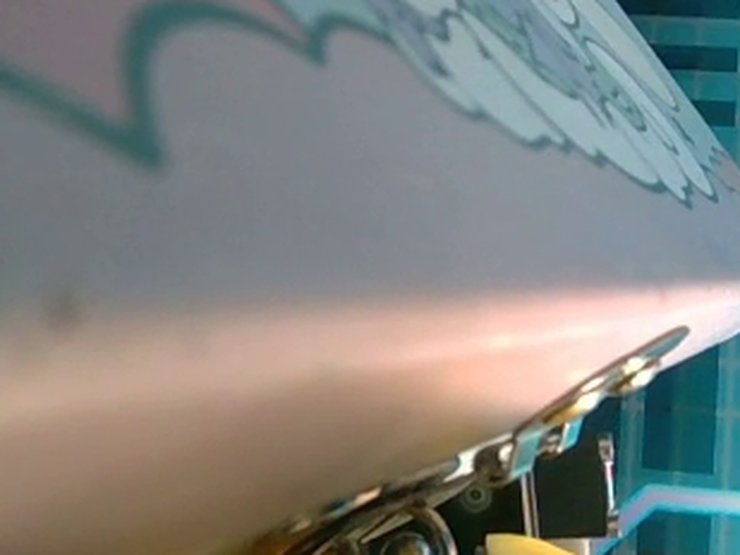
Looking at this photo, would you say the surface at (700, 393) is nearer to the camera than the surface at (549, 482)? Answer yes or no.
no
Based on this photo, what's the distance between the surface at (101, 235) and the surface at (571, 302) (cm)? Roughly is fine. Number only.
4
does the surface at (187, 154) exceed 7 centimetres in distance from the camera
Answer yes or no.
no
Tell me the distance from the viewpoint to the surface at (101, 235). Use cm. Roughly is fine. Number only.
4
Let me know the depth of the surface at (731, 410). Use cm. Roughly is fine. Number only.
68
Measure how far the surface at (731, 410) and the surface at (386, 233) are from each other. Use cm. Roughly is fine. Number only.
69
